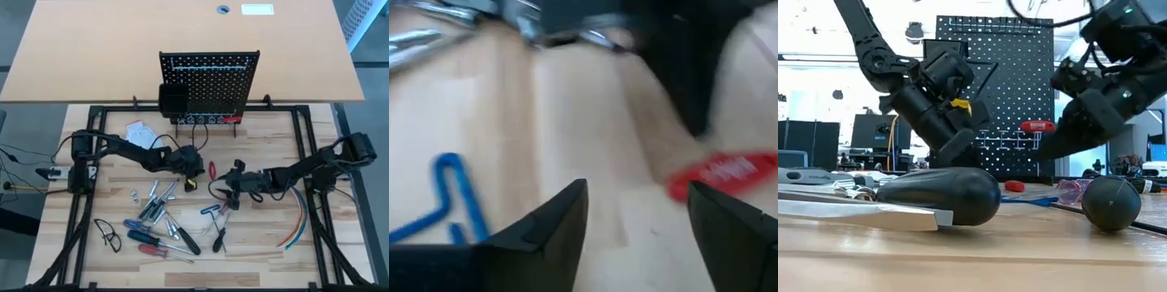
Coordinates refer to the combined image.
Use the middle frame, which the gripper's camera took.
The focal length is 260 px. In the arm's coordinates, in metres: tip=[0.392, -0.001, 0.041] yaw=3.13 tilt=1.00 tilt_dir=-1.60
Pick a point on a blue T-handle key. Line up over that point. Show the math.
Blue T-handle key: pixel (446, 196)
Spot straight below the gripper: (630, 230)
Offset right in the image ≈ -0.106 m
Offset up in the image ≈ 0.016 m
Image right, in the arm's axes = (cos(yaw), sin(yaw)) = (cos(3.13), sin(3.13)) = (-1.000, 0.012)
Image up, in the arm's axes = (-sin(yaw), cos(yaw)) = (-0.012, -1.000)
Move = offset right × image right + offset up × image up = -0.106 × (-1.000, 0.012) + 0.016 × (-0.012, -1.000) = (0.106, -0.017) m
New position = tip + move = (0.392, -0.001) + (0.106, -0.017) = (0.498, -0.018) m
Distance to move = √(0.106² + (-0.017)²) = 0.107 m
Lined up already (within 0.02 m)? 0.107 ≥ 0.02, so no
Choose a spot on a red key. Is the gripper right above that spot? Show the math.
Red key: pixel (724, 175)
Spot straight below the gripper: (630, 230)
Offset right in the image ≈ 0.061 m
Offset up in the image ≈ 0.034 m
Image right, in the arm's axes = (cos(yaw), sin(yaw)) = (cos(3.13), sin(3.13)) = (-1.000, 0.012)
Image up, in the arm's axes = (-sin(yaw), cos(yaw)) = (-0.012, -1.000)
Move = offset right × image right + offset up × image up = 0.061 × (-1.000, 0.012) + 0.034 × (-0.012, -1.000) = (-0.061, -0.033) m
New position = tip + move = (0.392, -0.001) + (-0.061, -0.033) = (0.331, -0.034) m
Distance to move = √((-0.061)² + (-0.033)²) = 0.069 m
Lined up (within 0.02 m)? 0.069 ≥ 0.02, so no
